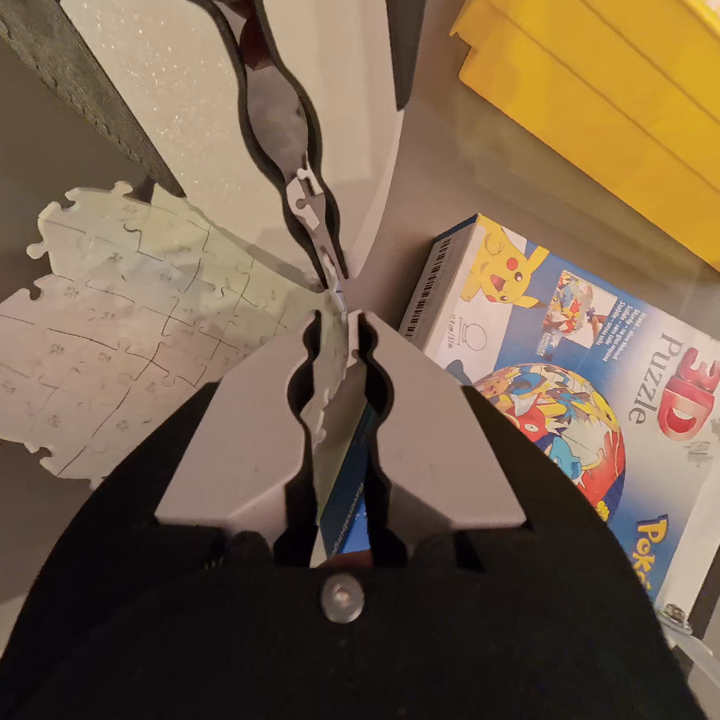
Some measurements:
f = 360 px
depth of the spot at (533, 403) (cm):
19.4
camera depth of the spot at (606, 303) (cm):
19.9
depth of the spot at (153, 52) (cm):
7.3
